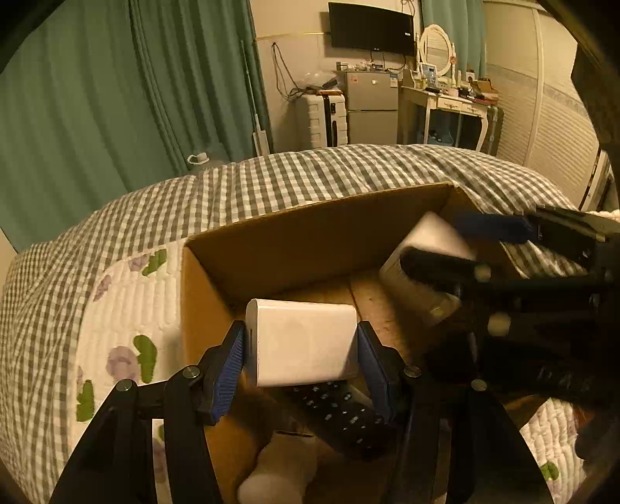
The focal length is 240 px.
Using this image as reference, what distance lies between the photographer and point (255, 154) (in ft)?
6.276

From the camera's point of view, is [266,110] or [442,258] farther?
[266,110]

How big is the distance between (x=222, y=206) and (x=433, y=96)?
1809 mm

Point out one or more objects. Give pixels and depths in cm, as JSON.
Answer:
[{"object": "cardboard box", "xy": [295, 237], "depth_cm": 16.9}, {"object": "black remote", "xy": [337, 415], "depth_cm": 15.8}, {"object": "white power bank", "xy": [302, 343], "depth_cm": 9.7}]

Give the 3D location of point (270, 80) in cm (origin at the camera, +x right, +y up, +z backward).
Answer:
(-22.9, 144.3, -144.5)

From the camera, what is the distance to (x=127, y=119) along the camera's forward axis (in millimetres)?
1034

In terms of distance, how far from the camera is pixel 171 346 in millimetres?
205

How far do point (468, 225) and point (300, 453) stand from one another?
19.5 centimetres

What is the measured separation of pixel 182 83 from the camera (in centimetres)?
131.8

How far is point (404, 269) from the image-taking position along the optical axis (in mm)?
105

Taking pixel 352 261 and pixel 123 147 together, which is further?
pixel 123 147

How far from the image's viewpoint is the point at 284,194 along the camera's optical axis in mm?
325

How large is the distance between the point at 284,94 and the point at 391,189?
6.271ft

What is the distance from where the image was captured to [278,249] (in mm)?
175

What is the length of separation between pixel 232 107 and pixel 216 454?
6.907ft

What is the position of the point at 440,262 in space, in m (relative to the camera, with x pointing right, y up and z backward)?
(0.061, 0.001, -0.091)

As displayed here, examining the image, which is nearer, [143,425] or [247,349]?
[143,425]

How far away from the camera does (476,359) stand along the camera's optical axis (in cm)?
12.7
